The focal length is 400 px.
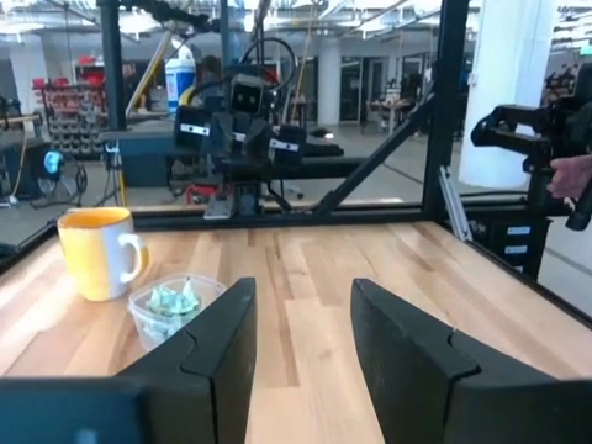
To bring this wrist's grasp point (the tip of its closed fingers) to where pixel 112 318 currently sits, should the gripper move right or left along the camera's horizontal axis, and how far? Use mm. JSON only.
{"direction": "left", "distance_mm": 172}

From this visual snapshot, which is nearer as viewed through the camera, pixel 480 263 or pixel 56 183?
pixel 480 263

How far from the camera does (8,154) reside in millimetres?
2876

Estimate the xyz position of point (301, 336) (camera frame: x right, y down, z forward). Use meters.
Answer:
(0.004, 0.098, 0.344)

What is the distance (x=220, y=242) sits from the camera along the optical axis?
50.4 centimetres

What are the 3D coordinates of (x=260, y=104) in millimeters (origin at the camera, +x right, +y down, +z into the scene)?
(-47, -153, 520)

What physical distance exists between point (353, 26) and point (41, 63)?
2.507 meters

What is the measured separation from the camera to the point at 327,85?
313.9 cm

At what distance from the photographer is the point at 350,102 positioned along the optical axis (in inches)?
127.16

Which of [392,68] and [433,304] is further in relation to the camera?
[392,68]

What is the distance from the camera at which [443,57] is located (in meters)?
0.616

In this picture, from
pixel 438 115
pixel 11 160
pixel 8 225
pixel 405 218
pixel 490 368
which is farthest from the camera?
pixel 11 160

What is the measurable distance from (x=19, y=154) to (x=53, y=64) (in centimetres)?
81.4

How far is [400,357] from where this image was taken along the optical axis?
0.250 ft

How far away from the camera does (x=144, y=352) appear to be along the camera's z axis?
12.56 inches

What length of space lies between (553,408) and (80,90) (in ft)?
11.787

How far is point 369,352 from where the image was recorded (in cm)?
9.2

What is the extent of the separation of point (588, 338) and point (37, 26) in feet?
12.777

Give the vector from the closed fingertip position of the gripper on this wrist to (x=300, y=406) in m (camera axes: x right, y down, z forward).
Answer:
(0.000, 0.108, 0.166)

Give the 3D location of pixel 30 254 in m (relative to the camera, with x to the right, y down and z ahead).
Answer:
(-0.326, 0.040, 0.465)

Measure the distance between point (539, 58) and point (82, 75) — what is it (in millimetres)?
3287

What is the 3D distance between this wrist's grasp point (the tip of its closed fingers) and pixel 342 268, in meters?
0.345

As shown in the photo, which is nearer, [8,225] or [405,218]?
[405,218]

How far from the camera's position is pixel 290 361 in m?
0.314

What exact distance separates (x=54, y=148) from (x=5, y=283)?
318.4cm

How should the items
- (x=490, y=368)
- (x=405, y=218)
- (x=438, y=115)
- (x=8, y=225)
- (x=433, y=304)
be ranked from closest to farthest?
1. (x=490, y=368)
2. (x=433, y=304)
3. (x=405, y=218)
4. (x=438, y=115)
5. (x=8, y=225)

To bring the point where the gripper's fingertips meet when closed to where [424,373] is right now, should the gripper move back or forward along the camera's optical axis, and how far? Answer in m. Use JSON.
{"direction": "back", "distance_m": 0.042}
